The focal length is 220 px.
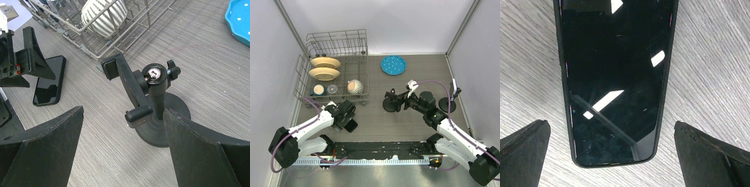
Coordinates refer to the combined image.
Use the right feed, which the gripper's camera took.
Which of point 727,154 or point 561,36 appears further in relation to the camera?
point 561,36

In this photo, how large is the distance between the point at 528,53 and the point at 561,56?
1.00 inches

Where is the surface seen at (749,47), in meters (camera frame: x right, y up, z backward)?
(0.098, 0.037, -0.175)

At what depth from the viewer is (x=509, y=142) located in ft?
0.326

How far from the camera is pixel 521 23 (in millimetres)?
135

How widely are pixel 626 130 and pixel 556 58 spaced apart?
0.079m

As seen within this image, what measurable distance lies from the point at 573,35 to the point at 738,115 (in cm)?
16.6

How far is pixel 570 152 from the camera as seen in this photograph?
0.190 m

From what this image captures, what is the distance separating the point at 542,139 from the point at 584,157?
5.7cm

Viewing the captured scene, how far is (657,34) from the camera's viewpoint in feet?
0.476

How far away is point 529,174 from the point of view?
113mm

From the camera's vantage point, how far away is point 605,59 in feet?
0.479

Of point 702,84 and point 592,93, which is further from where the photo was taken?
point 702,84

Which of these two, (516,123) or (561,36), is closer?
(561,36)

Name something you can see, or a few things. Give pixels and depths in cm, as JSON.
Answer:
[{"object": "phone", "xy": [615, 66], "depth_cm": 15.0}]

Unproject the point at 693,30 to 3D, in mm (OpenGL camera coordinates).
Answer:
(49, 46, -160)

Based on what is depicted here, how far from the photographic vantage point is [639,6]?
135 millimetres

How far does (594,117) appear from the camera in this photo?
6.52 inches
